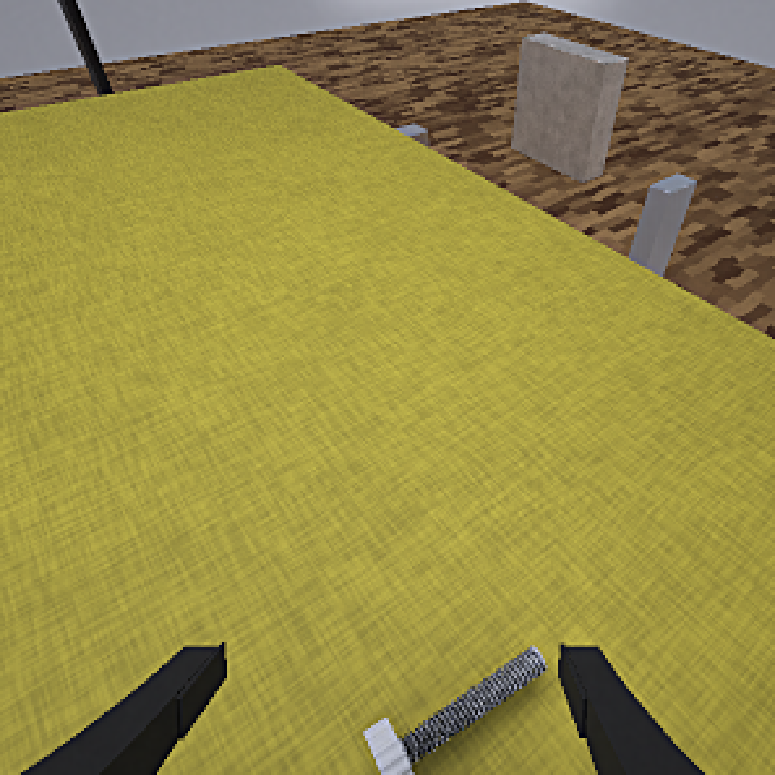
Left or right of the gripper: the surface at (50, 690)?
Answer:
left
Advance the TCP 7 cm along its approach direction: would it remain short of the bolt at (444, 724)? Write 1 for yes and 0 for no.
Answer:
0
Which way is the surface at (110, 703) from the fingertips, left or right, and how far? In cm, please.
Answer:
Should be 8.5 cm left.
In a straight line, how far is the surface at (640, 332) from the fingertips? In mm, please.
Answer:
The gap is 216 mm.
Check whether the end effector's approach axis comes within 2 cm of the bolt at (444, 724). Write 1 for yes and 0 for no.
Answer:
0
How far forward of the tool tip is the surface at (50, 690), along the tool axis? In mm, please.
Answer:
It's 49 mm.
